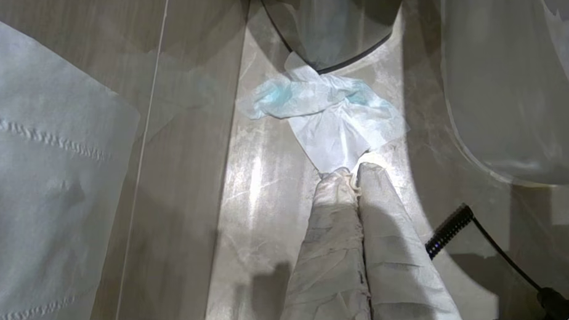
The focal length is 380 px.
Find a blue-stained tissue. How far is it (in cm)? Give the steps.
Pixel: (321, 106)
Opposite edges: (277, 76), (373, 150)
Size in the image = √((373 − 277)² + (150 − 76)²) = 121 px
Real size ≈ 20.3 cm
Distance = focal length × real size / size in the image = 380 × 20.3 / 121 = 63.8 cm
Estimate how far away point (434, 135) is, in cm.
64.9
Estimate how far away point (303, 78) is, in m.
0.631
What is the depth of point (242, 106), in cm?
65.2
